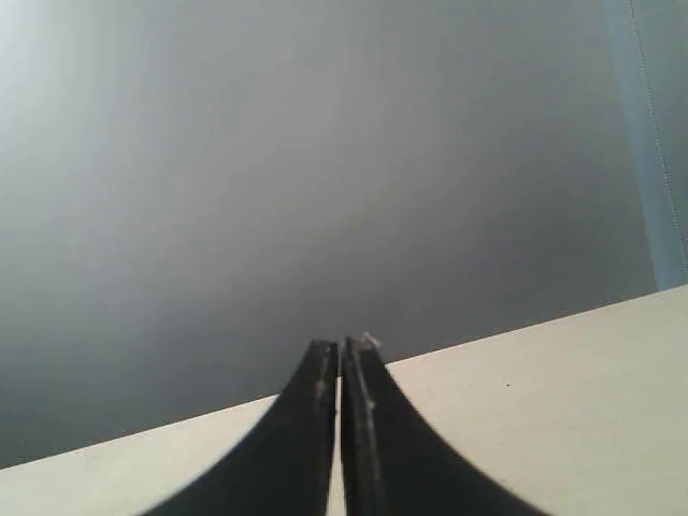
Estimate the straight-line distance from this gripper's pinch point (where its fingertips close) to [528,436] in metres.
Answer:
0.433

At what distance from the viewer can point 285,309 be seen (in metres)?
1.027

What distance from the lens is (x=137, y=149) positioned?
961 millimetres

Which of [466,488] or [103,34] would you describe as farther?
[103,34]

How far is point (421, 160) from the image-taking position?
0.957 metres

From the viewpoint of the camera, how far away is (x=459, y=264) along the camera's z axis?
1.001 meters

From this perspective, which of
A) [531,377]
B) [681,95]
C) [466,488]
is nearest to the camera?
[466,488]

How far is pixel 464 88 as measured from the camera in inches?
36.57

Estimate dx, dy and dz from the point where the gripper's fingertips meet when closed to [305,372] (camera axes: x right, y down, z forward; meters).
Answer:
(-0.006, -0.006, -0.021)

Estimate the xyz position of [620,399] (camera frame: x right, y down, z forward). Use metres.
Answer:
(0.260, 0.153, 0.500)

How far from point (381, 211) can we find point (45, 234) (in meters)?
0.631

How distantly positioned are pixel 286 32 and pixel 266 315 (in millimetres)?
520

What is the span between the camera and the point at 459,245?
99.2 centimetres

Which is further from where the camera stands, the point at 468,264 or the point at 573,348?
the point at 468,264

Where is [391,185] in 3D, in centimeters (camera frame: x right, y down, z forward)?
(9.1, -9.2, 96.8)

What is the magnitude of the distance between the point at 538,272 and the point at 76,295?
885mm

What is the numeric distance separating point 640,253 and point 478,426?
64.4 centimetres

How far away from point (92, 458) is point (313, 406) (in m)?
0.765

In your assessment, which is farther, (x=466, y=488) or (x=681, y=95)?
(x=681, y=95)

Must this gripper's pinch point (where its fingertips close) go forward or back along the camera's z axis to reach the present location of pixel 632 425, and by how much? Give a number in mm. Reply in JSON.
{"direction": "forward", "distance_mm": 342}

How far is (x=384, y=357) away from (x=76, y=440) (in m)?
0.669

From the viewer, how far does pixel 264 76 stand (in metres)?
0.928

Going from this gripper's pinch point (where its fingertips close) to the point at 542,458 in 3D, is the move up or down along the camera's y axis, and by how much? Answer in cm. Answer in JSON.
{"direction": "down", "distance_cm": 15.8}

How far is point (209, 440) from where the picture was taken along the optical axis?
0.670m

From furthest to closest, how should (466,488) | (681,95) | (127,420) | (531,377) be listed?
(127,420), (681,95), (531,377), (466,488)

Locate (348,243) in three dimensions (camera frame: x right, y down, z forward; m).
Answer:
(0.012, 0.015, 0.994)

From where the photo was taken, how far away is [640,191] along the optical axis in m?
0.959
